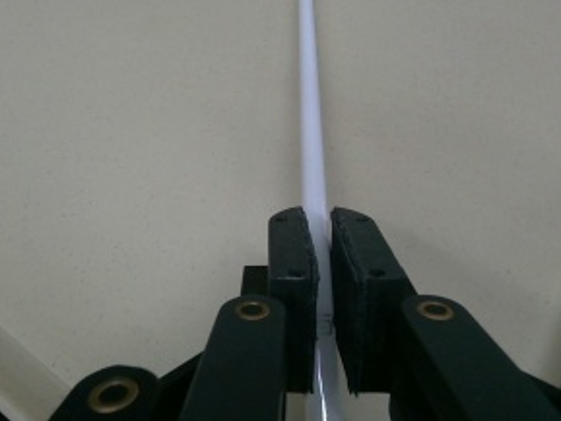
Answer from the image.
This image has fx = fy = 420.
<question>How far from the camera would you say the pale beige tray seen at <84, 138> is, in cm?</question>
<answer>14.8 cm</answer>
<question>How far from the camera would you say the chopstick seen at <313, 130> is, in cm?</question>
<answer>14.1 cm</answer>
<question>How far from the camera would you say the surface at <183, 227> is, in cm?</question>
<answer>13.1 cm</answer>
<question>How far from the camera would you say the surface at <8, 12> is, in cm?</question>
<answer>17.9 cm</answer>
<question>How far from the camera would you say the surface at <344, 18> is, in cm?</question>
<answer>17.4 cm</answer>
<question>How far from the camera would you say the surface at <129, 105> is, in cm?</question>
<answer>15.5 cm</answer>
